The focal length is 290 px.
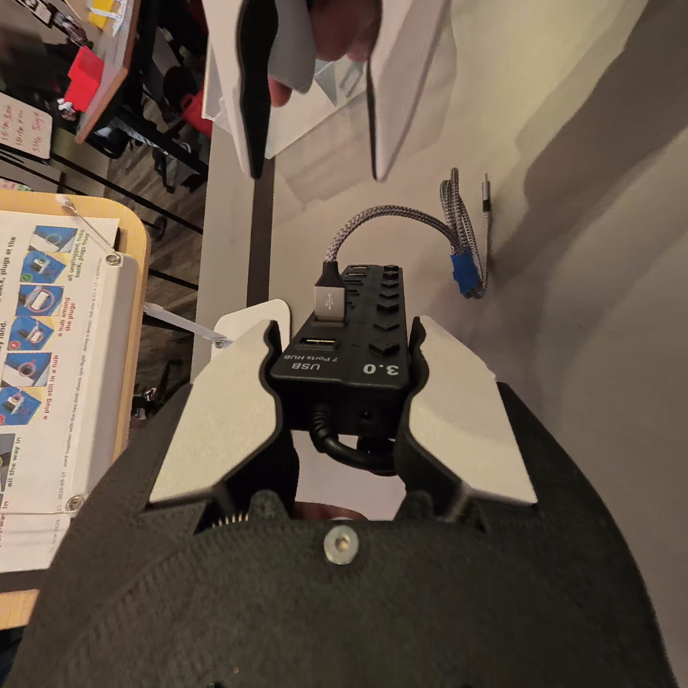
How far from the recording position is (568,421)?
197 millimetres

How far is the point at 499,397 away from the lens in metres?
0.083

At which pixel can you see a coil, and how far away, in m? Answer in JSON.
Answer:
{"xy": [465, 238], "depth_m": 0.213}

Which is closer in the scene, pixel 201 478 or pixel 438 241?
pixel 201 478

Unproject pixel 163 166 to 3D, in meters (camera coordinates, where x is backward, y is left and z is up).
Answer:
(-2.622, 1.636, 1.613)

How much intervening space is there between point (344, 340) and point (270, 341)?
0.030 meters

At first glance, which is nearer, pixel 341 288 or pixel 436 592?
pixel 436 592

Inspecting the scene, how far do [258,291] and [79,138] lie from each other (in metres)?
2.487

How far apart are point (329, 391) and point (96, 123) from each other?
2.733 meters

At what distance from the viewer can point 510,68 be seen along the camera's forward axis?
25.9 cm

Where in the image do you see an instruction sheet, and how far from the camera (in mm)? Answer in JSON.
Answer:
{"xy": [56, 372], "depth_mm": 228}

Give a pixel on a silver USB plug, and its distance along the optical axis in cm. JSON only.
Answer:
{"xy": [329, 303], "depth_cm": 11.9}

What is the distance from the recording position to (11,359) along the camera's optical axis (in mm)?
226

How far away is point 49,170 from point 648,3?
24.713 ft

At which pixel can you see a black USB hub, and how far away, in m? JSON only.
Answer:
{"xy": [372, 335], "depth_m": 0.110}

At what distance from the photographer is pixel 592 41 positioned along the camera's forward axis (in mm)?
226

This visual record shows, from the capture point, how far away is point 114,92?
1.609 meters

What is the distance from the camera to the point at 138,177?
10.760 feet

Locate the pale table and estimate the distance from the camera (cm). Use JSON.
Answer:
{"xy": [558, 335], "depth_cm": 20.8}

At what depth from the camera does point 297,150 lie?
0.416m

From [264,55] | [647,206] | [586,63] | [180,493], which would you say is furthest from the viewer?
[586,63]

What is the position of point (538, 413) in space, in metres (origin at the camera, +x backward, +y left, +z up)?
(-0.207, -0.140, -0.050)
